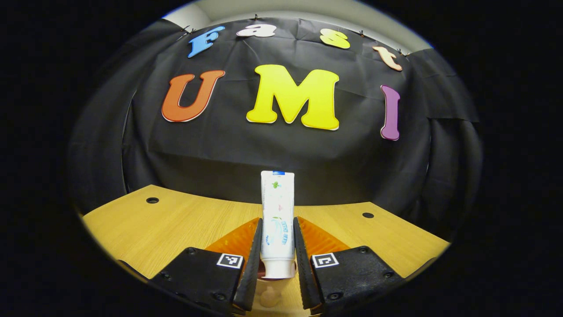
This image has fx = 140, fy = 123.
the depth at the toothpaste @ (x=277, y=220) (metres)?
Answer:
0.118 m
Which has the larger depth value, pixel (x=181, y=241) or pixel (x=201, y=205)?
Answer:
pixel (x=201, y=205)
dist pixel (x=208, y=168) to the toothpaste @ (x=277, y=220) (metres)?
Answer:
0.414 m
